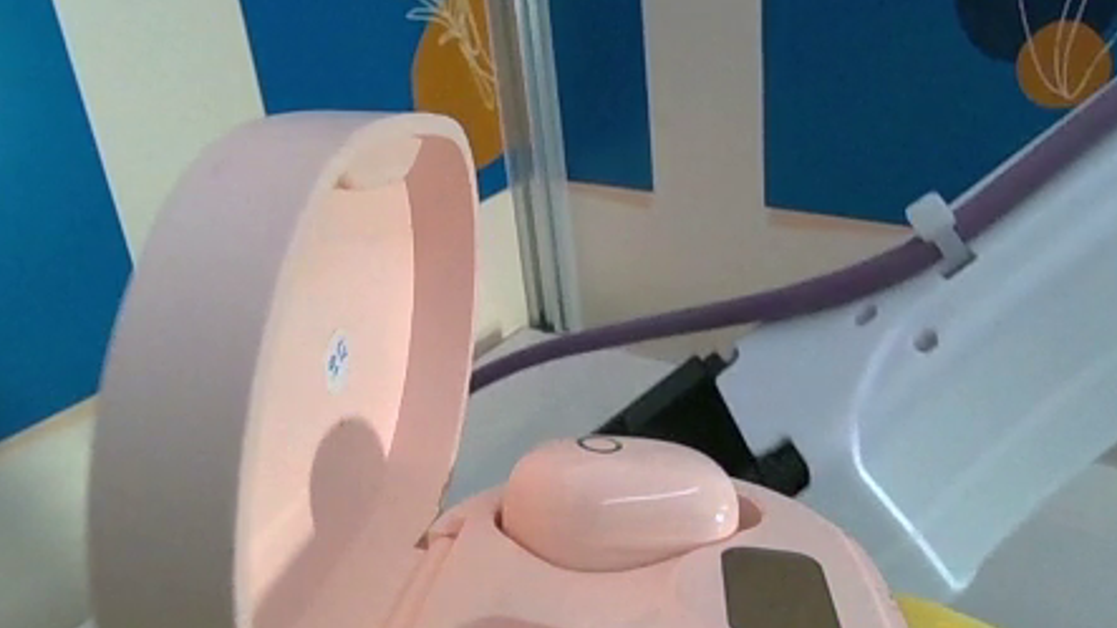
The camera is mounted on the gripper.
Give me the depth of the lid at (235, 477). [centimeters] About 4.9 centimetres from the camera.
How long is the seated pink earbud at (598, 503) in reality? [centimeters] It's about 2.1 centimetres long.
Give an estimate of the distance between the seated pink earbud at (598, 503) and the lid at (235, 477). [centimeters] Straight line: 4.0 centimetres.
